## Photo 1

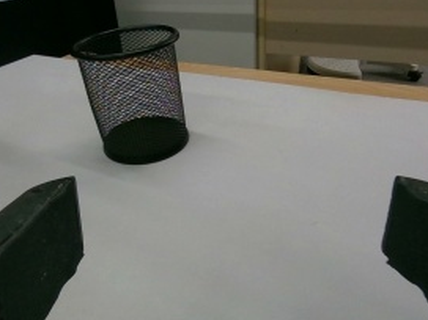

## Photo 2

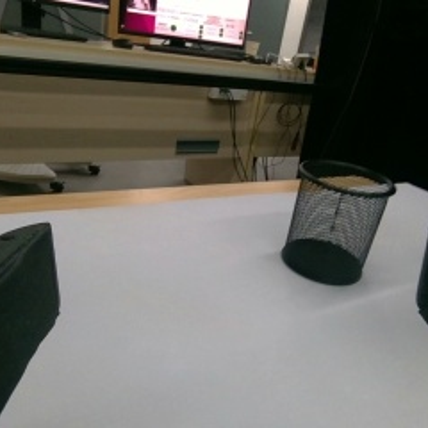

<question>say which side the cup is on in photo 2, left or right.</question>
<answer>Right.</answer>
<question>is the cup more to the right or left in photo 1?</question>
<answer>Left.</answer>
